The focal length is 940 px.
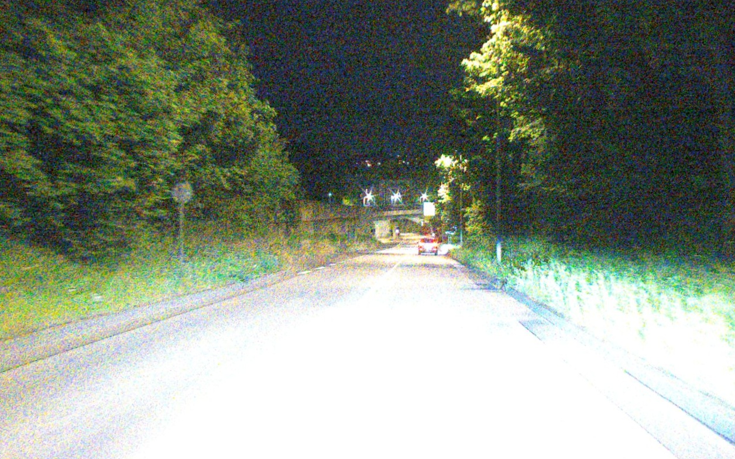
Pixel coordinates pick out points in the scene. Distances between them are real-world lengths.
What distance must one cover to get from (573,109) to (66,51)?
16.1 meters

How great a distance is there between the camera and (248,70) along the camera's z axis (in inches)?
1397

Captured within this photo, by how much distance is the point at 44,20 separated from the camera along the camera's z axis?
19.8 m

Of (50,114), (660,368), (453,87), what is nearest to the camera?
(660,368)

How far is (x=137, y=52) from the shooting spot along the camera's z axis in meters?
20.5

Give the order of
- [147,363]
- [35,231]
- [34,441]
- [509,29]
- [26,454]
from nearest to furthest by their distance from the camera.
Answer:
1. [26,454]
2. [34,441]
3. [147,363]
4. [35,231]
5. [509,29]

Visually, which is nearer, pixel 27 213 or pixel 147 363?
pixel 147 363

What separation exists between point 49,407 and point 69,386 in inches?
50.3

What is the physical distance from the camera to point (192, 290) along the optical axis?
2219 cm

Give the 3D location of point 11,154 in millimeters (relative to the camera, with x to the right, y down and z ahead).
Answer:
(-5863, -1180, 16171)

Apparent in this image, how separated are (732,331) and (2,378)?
7814 mm

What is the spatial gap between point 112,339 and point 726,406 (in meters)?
9.52

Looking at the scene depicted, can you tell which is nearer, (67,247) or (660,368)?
(660,368)

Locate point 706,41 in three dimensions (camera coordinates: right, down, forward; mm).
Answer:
(4681, -2485, 12739)

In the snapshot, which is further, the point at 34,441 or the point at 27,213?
the point at 27,213

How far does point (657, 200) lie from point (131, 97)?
12.0m

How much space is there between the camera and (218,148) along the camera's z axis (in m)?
28.6

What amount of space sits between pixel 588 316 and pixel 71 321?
783cm

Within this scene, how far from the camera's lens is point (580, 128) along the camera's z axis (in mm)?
27755

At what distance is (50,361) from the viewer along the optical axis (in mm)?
11727

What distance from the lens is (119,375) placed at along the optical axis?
10685mm

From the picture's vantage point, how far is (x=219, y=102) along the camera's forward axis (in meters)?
23.7

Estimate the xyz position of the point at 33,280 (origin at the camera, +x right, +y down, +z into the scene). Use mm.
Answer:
(-5581, 811, 16352)
